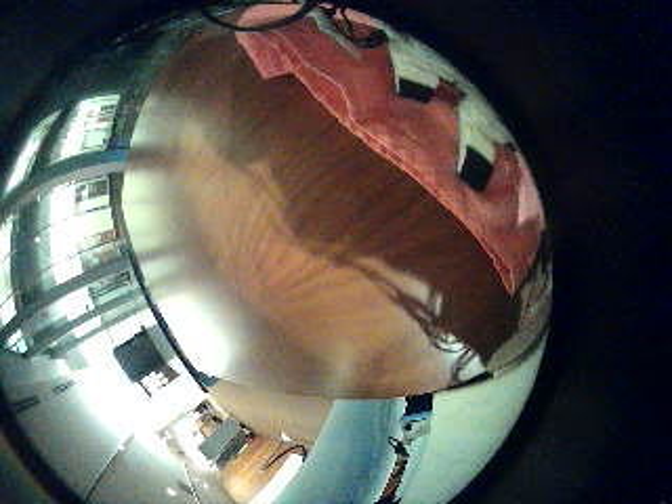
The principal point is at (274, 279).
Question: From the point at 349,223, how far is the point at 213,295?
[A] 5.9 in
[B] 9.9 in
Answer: [A]

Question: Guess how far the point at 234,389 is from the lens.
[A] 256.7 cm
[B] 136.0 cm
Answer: [A]

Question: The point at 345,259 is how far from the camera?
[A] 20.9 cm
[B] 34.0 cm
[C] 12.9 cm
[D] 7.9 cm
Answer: [D]

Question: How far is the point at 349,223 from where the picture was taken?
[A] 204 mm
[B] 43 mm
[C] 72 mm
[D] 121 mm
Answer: [C]

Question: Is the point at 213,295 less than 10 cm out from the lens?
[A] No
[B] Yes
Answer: [A]

